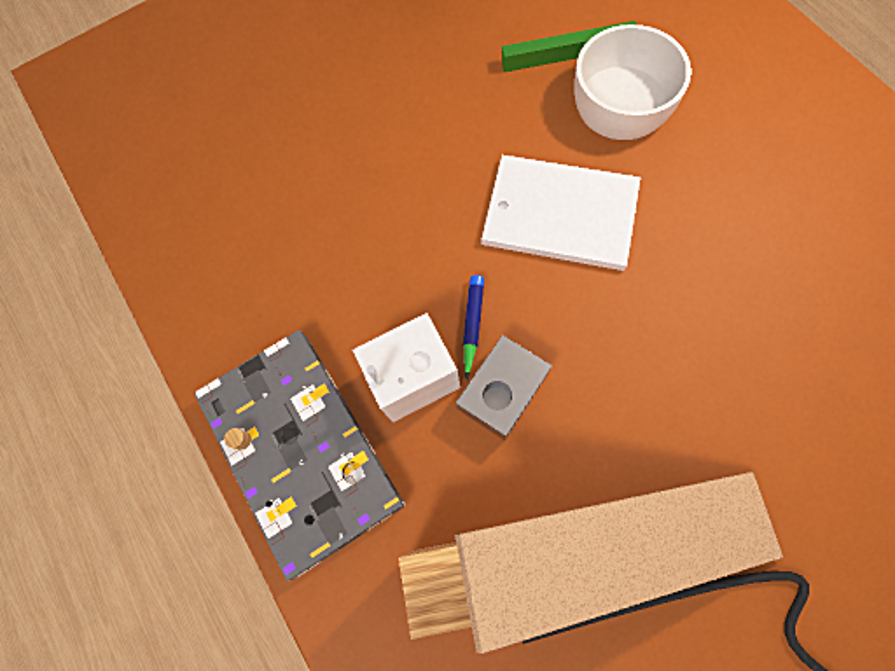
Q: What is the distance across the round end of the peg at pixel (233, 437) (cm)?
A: 1.5
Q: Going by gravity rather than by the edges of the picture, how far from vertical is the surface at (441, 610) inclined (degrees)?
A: 90
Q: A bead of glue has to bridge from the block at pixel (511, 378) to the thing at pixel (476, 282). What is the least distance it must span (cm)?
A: 0.5
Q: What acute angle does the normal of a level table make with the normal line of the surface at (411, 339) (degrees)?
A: 0
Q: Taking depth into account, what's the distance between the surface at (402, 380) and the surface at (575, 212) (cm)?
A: 22.0
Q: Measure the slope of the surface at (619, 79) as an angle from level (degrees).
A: 0
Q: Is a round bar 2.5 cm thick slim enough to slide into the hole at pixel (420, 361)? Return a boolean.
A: False
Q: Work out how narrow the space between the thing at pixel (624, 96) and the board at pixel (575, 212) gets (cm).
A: 3.9
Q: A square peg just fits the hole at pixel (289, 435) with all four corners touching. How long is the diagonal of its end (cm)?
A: 1.5
